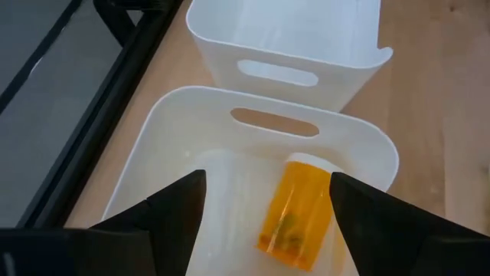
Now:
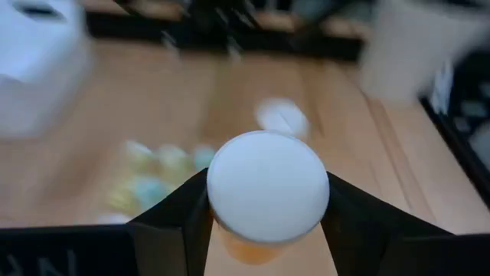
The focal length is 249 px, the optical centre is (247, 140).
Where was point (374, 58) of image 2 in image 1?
out of view
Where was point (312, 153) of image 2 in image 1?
moved
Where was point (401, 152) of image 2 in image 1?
out of view
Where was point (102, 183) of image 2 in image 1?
[452, 195]
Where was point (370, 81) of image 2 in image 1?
out of view
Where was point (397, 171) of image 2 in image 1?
out of view
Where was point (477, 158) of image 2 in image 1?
out of view
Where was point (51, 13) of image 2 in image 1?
out of view
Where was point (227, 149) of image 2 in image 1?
moved
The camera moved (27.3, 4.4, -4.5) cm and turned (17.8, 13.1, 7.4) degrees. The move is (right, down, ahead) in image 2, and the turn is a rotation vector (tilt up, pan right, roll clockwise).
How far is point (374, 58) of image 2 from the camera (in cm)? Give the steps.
Same point in image 1: out of view, so can't triangulate
Depth by eye ≈ 35.3 cm
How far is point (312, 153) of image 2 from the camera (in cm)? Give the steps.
Same point in image 1: it moved, so can't triangulate
Depth by eye ≈ 9.6 cm
